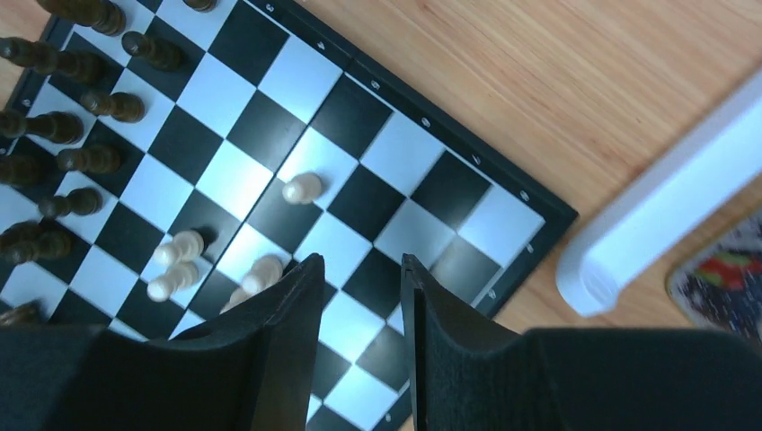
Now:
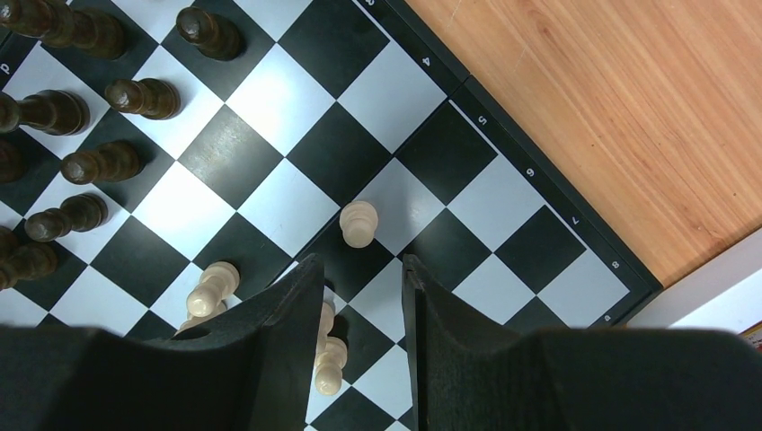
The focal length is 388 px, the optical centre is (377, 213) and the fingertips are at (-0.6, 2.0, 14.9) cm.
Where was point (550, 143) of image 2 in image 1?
[449, 99]
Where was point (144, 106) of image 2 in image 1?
[110, 108]
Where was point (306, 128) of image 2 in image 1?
[238, 114]
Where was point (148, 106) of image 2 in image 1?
[114, 109]
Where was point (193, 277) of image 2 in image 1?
[169, 246]
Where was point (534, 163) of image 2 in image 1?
[428, 115]
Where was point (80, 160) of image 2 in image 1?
[69, 154]
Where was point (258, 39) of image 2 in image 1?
[192, 51]
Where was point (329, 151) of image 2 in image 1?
[257, 129]
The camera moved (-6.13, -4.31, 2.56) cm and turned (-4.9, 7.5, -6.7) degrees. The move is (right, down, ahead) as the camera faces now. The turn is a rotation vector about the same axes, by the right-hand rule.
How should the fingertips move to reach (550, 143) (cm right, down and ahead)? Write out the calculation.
Same point in image 1: (449, 99)
Lens distortion: small
Corrected for the turn = (449, 99) rotated by (4.9, -7.5, 6.7) degrees = (414, 71)
Parallax in x = 414 - 550 = -136 px
Pixels from centre = 414 - 377 = 37 px
Depth = (focal length × move right - pixels from centre × move ahead) / parallax = (388 × (-6.13) - 37 × 2.56) / (-136) = (-2378.44 - 94.72) / (-136) = -2473.16 / (-136) = 18.2 cm
Right of the camera = (x - centre x) × depth / focal length = (550 - 377) × 18.2 / 388 = 8.1 cm
Down from the camera = (y - centre y) × depth / focal length = (143 - 213) × 18.2 / 388 = -3.3 cm
Offset = (right, down, depth) - fingertips = (8.1, -3.3, 18.2) - (-0.6, 2.0, 14.9) = (8.7, -5.3, 3.3) cm
If I closed now, would that point be between the fingertips? no
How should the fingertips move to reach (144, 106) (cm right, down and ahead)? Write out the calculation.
Same point in image 1: (110, 108)
Lens distortion: small
Corrected for the turn = (110, 108) rotated by (4.9, -7.5, 6.7) degrees = (35, 19)
Parallax in x = 35 - 144 = -109 px
Pixels from centre = 35 - 377 = -342 px
Depth = (focal length × move right - pixels from centre × move ahead) / parallax = (388 × (-6.13) - (-342) × 2.56) / (-109) = (-2378.44 - (-875.52)) / (-109) = -1502.92 / (-109) = 13.8 cm
Right of the camera = (x - centre x) × depth / focal length = (144 - 377) × 13.8 / 388 = -8.3 cm
Down from the camera = (y - centre y) × depth / focal length = (106 - 213) × 13.8 / 388 = -3.8 cm
Offset = (right, down, depth) - fingertips = (-8.3, -3.8, 13.8) - (-0.6, 2.0, 14.9) = (-7.7, -5.8, -1.1) cm
If I closed now, would that point be between the fingertips? no
